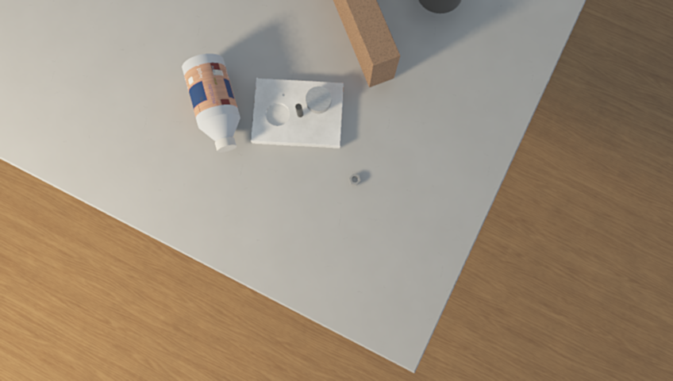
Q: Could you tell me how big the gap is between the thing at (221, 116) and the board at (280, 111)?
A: About 20 millimetres
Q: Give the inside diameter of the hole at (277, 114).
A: About 38 millimetres
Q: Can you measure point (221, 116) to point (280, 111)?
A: About 100 millimetres
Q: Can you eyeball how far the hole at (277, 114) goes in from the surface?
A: About 6 millimetres
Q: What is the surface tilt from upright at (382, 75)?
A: About 0 degrees
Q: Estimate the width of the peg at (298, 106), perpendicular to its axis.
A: About 11 millimetres
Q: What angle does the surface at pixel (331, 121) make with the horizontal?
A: About 0 degrees
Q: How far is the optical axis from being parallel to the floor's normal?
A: About 9 degrees
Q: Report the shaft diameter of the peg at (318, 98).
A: About 40 millimetres
